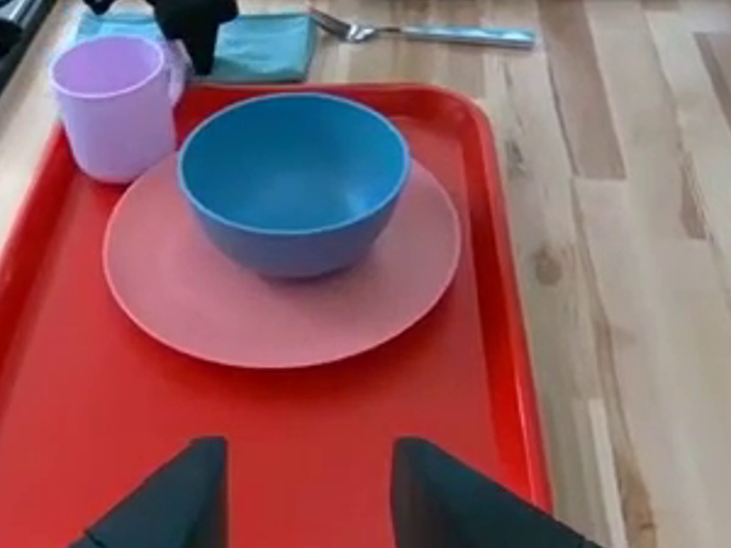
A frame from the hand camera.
**Question:** For the point at 559,6 and the point at 337,488, which is farther from the camera?
**Answer:** the point at 559,6

**Question:** Camera distance of the point at 425,532?
**Answer:** 97 mm

**Question:** I need the actual distance from the point at 337,488 to the point at 425,532, not the on-screen one.
**Answer:** 353 mm

**Question:** How far into the scene is the point at 378,127, counting from the camera?
**Answer:** 551 mm

